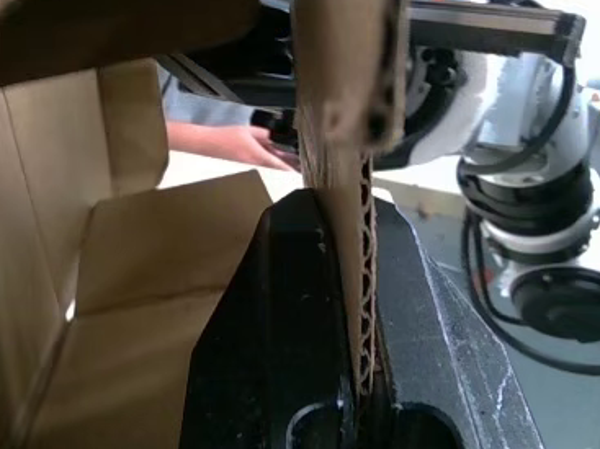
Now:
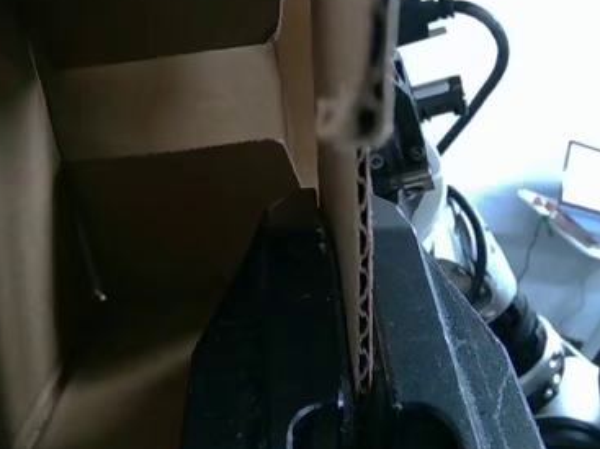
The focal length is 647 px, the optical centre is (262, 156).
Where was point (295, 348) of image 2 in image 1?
on the gripper
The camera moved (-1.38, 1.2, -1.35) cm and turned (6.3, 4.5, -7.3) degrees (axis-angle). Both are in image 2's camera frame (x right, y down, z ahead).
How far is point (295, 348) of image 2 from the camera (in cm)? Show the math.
In image 1: it moves with the camera, so can't triangulate
Depth by eye: about 6.3 cm
